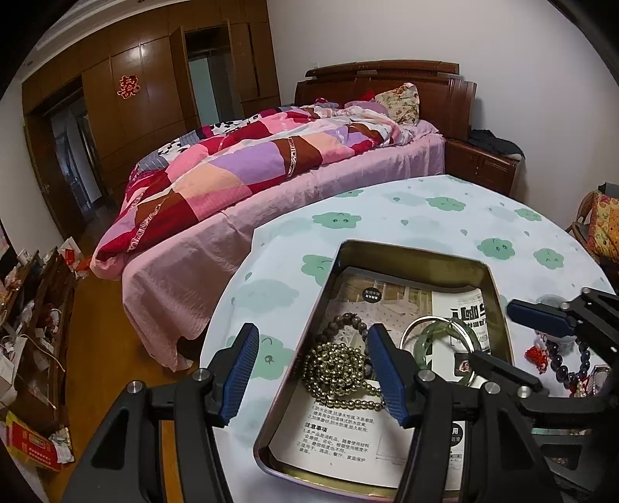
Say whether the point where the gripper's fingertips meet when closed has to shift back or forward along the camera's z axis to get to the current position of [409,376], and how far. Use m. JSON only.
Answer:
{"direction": "back", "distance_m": 0.054}

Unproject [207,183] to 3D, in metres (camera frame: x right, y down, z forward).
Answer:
(-0.350, -0.280, 0.713)

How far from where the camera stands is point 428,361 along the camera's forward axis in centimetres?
16.9

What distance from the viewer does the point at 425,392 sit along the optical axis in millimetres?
68

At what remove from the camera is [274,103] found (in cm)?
293.3

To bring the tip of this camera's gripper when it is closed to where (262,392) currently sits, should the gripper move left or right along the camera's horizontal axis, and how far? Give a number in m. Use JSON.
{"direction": "left", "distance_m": 0.038}

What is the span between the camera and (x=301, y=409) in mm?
147

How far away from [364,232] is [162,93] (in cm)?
326.4

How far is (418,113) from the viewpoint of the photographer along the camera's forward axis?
1419 millimetres

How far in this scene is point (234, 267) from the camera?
777 millimetres

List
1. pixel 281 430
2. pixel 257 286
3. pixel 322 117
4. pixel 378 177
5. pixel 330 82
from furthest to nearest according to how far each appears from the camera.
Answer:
pixel 330 82 → pixel 322 117 → pixel 378 177 → pixel 257 286 → pixel 281 430

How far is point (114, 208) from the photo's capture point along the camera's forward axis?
2.603 metres

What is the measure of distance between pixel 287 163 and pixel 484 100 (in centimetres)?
166.7

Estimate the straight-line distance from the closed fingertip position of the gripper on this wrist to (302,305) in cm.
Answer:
9.6

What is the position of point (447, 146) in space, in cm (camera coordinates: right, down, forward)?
(94.1, -84.2, 131.1)

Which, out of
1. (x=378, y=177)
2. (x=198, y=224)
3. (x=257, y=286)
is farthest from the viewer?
(x=378, y=177)

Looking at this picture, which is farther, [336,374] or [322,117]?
[322,117]

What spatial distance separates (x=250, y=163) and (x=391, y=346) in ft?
2.754

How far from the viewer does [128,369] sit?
822mm

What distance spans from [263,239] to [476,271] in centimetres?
28.0

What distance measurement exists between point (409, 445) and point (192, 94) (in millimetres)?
3251

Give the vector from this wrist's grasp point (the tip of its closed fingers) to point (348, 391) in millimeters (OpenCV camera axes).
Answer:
(26, 52, 19)

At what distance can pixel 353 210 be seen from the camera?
0.350 m

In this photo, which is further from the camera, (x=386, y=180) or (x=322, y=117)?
(x=322, y=117)

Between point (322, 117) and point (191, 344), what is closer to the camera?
point (191, 344)

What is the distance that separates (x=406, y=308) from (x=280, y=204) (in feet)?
2.222

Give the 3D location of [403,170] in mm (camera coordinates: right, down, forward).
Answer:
(491, -515, 1138)
